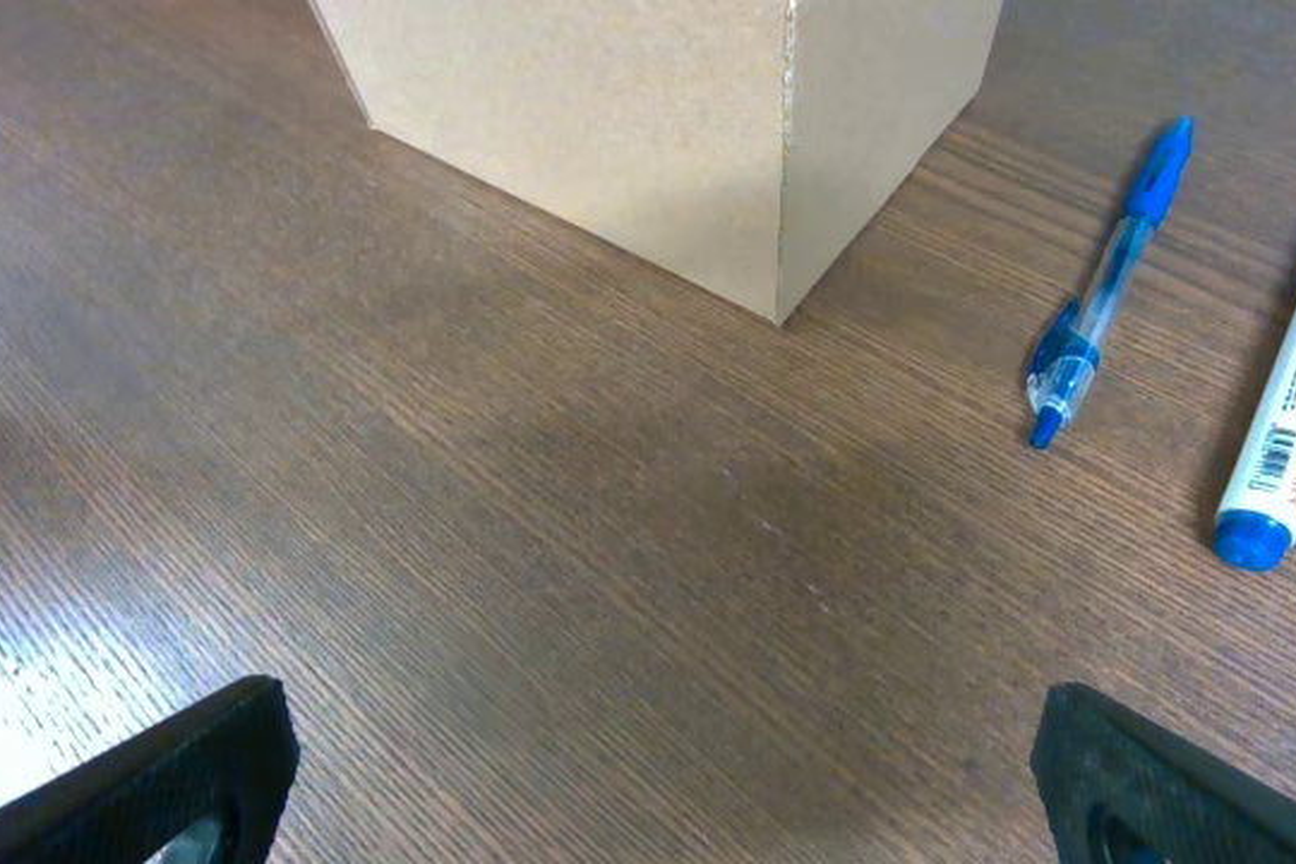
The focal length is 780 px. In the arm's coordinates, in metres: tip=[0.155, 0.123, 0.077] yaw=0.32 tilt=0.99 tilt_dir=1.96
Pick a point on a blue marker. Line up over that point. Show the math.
Blue marker: at (1263, 505)
Spot straight below the gripper: (707, 803)
Gap right in the image ~ 0.130 m
Gap up in the image ~ 0.060 m
Image right, in the arm's axes = (cos(yaw), sin(yaw)) = (cos(0.32), sin(0.32)) = (0.949, 0.315)
Image up, in the arm's axes = (-sin(yaw), cos(yaw)) = (-0.315, 0.949)
Move = gap right * image right + gap up * image up = 0.130 * (0.949, 0.315) + 0.060 * (-0.315, 0.949) = (0.104, 0.098) m
New position = tip + move = (0.155, 0.123) + (0.104, 0.098) = (0.259, 0.221) m
Length of the move = sqrt(0.104**2 + 0.098**2) = 0.143 m
Already lined up (within 0.02 m)? 0.143 >= 0.02, so no
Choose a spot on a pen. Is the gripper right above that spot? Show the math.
Pen: at (1066, 358)
Spot straight below the gripper: (707, 803)
Gap right in the image ~ 0.101 m
Gap up in the image ~ 0.110 m
Image right, in the arm's axes = (cos(yaw), sin(yaw)) = (cos(0.32), sin(0.32)) = (0.949, 0.315)
Image up, in the arm's axes = (-sin(yaw), cos(yaw)) = (-0.315, 0.949)
Move = gap right * image right + gap up * image up = 0.101 * (0.949, 0.315) + 0.110 * (-0.315, 0.949) = (0.061, 0.136) m
New position = tip + move = (0.155, 0.123) + (0.061, 0.136) = (0.216, 0.259) m
Length of the move = sqrt(0.061**2 + 0.136**2) = 0.149 m
Lined up (within 0.02 m)? 0.149 >= 0.02, so no
